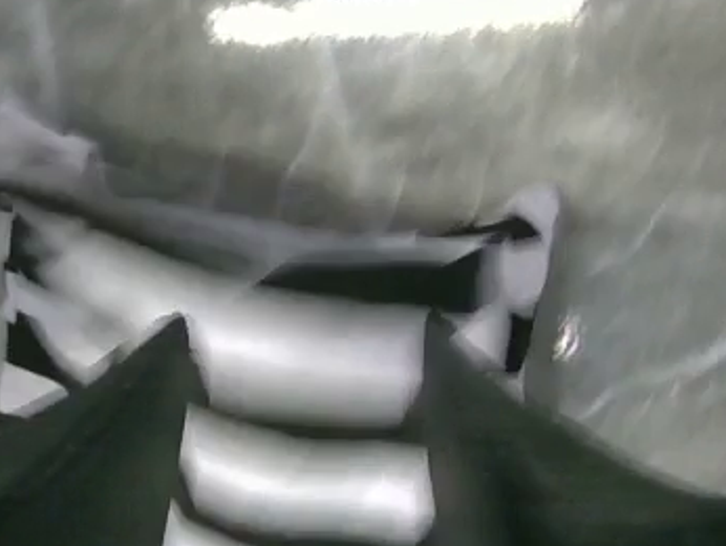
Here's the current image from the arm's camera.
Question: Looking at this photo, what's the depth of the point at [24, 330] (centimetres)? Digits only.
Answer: 30.7

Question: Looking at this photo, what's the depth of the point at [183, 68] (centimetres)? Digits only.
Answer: 25.9

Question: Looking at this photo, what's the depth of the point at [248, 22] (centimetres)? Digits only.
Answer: 24.4

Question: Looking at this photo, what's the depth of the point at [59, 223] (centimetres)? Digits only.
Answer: 28.7

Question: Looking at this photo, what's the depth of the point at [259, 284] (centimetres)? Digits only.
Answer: 25.9

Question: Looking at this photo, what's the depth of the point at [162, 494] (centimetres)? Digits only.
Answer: 12.5

